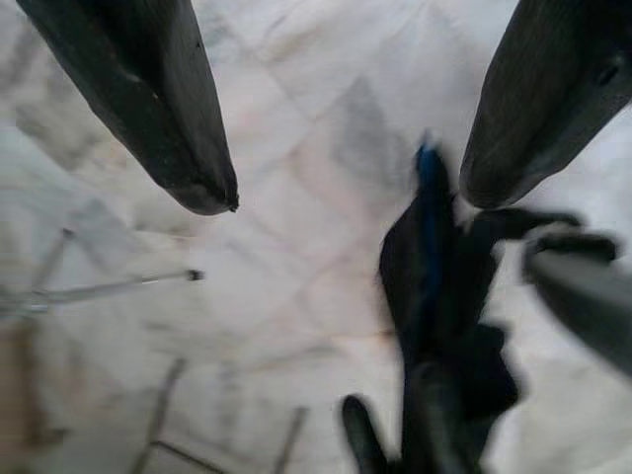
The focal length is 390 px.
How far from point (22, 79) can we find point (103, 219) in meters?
0.36

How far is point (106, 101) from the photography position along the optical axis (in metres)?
0.06

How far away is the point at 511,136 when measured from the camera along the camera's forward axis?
0.246 ft

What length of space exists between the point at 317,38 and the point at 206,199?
2.391 ft

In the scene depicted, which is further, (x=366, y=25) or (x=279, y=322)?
(x=279, y=322)

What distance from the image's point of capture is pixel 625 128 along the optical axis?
24.28 inches

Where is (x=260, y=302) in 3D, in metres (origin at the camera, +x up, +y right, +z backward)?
(-0.142, -0.131, -0.935)

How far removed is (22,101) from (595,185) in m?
1.22

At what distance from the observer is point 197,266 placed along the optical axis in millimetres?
936

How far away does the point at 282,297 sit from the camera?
3.011 ft

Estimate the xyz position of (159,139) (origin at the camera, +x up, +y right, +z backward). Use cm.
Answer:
(1.7, -2.5, -6.3)

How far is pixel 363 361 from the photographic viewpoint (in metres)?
0.92

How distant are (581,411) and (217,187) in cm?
105.6

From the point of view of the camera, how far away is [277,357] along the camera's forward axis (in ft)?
3.21

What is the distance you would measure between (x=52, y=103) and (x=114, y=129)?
3.455 ft

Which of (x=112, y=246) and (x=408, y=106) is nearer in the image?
(x=408, y=106)

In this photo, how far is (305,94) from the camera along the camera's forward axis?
2.466ft

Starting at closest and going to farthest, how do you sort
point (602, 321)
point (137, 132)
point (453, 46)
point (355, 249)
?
1. point (137, 132)
2. point (602, 321)
3. point (453, 46)
4. point (355, 249)

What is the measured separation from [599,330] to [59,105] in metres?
1.07

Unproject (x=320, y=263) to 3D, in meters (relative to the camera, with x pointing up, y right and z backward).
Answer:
(-0.044, 0.012, -0.875)

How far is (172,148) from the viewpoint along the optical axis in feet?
0.21

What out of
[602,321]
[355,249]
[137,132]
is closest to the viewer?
[137,132]

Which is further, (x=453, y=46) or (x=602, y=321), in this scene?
(x=453, y=46)
